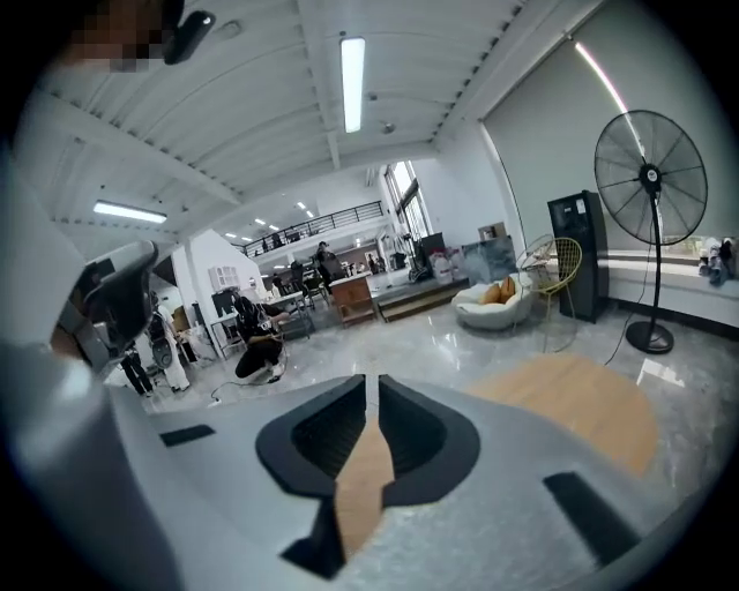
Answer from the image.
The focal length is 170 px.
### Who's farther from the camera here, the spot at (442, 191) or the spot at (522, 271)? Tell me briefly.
The spot at (442, 191) is the farther one.

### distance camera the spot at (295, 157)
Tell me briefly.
It's about 2.22 m away.

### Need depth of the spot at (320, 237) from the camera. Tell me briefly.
It's 5.50 m away.

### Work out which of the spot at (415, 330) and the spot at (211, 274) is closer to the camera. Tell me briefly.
Should be the spot at (415, 330).

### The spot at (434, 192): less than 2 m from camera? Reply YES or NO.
NO

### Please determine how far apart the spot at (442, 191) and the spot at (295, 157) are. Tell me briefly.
Close to 2.85 m.

